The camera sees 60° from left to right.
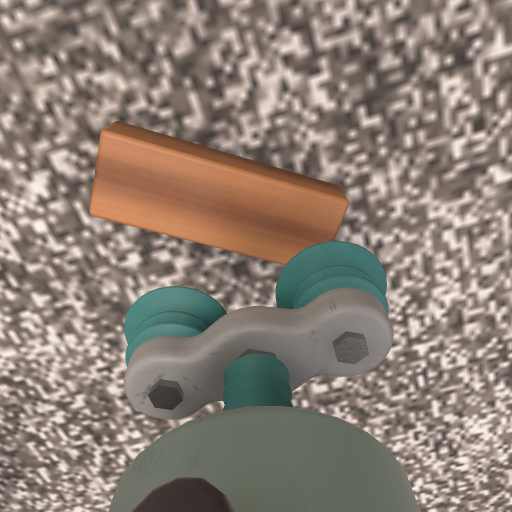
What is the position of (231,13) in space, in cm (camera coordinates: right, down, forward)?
(-1.3, -12.6, 22.9)

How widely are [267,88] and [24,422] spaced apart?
0.32 meters

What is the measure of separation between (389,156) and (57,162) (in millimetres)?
199

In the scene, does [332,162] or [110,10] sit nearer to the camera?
[110,10]

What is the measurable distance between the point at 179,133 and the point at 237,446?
8.78 inches

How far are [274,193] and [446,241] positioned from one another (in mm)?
131

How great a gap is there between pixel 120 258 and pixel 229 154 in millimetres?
102

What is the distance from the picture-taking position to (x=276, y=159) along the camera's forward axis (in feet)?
0.87

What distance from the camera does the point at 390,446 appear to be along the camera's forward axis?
0.39 metres

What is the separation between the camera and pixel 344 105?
25.2cm

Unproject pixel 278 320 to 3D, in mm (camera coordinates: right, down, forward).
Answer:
(5, 16, 107)

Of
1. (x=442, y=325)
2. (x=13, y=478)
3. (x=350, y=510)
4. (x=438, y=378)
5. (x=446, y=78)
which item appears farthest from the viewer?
(x=13, y=478)

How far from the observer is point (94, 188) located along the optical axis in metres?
0.24

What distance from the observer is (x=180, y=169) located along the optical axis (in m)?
0.23

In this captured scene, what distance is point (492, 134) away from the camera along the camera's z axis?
0.26m

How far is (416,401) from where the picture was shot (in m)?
0.36

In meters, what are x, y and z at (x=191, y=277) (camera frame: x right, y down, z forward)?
(-0.044, 0.015, 0.301)

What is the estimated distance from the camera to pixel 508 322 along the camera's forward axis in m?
0.33

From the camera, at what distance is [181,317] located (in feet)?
0.40

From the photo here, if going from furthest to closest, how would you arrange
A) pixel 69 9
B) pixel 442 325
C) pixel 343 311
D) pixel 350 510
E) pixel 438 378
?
pixel 438 378, pixel 442 325, pixel 69 9, pixel 343 311, pixel 350 510

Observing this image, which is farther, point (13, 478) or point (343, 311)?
point (13, 478)

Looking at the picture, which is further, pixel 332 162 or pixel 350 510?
pixel 332 162

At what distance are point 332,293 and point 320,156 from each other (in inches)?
6.76
